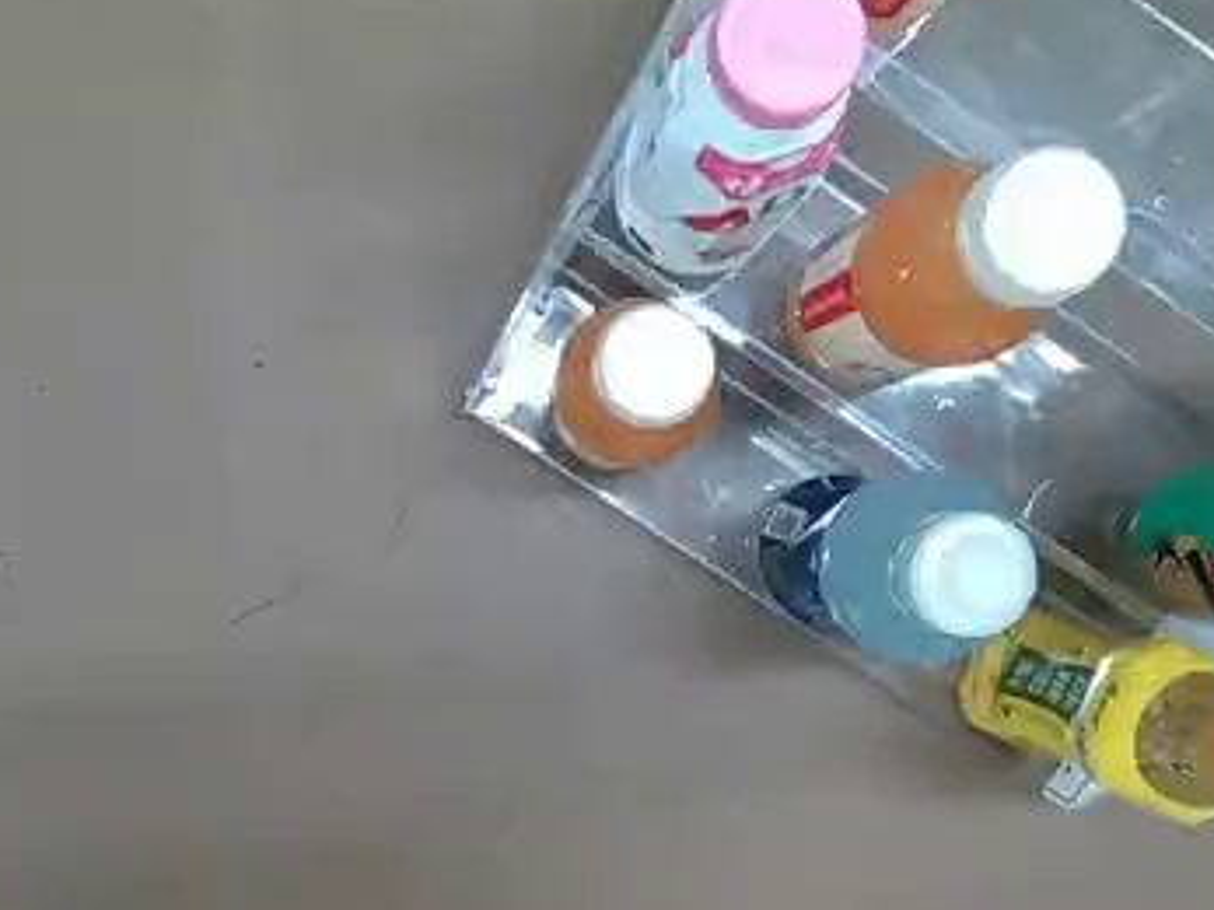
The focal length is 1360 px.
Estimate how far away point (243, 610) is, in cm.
65.4
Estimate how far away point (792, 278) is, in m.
0.530
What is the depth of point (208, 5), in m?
0.623
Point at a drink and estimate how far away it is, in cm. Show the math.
Pixel: (949, 278)
Opposite edges: (931, 170), (981, 359)
Span in the image = sqrt((981 - 931)^2 + (359 - 170)^2) = 196 px
Physical span: about 5.7 cm
Depth = focal length * physical span / span in the image = 1360 * 5.7 / 196 = 39.6 cm
